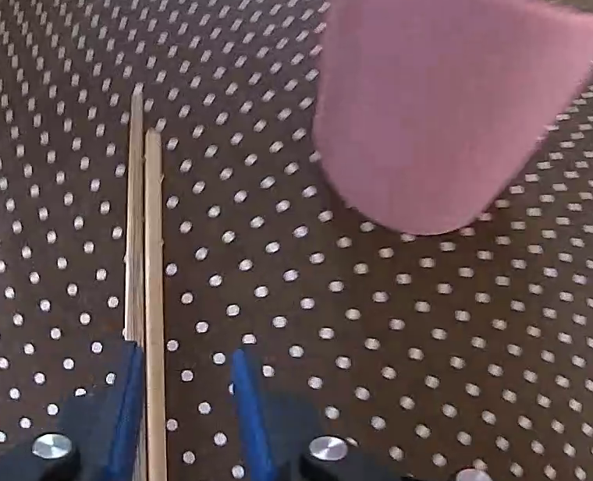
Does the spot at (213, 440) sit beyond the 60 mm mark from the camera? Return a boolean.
true
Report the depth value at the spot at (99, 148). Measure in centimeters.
18.0 cm
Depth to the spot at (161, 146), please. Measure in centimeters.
18.3 cm
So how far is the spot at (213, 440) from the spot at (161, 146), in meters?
0.113 m
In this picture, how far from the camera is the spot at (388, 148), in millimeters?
141 mm
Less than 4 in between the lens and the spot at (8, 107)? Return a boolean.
false
